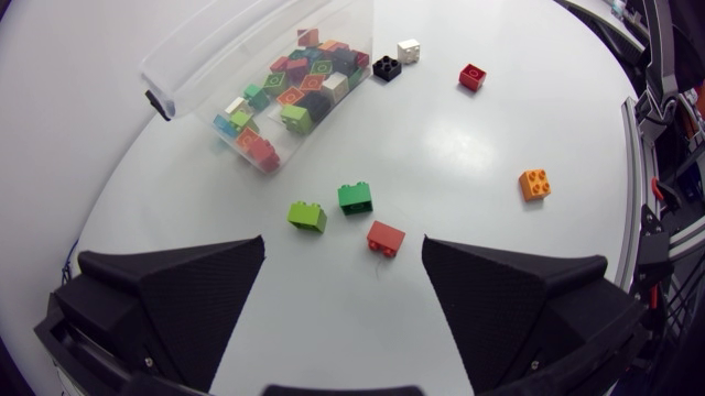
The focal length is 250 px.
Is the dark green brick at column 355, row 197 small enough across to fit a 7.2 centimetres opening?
yes
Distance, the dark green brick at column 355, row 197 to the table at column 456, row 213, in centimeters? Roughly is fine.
11
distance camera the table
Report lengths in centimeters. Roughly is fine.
25
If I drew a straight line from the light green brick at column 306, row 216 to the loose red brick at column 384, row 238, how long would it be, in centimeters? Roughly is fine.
8
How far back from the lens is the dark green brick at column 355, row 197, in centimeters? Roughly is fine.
24
